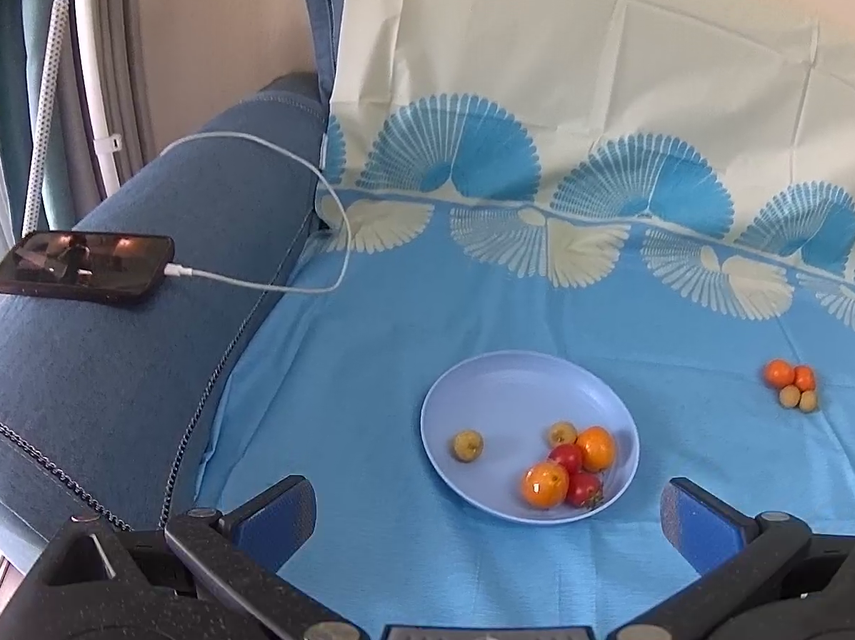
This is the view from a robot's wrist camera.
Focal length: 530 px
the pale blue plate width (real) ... 19.2 cm.
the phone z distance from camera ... 30.1 cm.
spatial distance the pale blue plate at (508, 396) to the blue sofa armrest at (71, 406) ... 37.3 cm.
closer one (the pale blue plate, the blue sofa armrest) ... The blue sofa armrest.
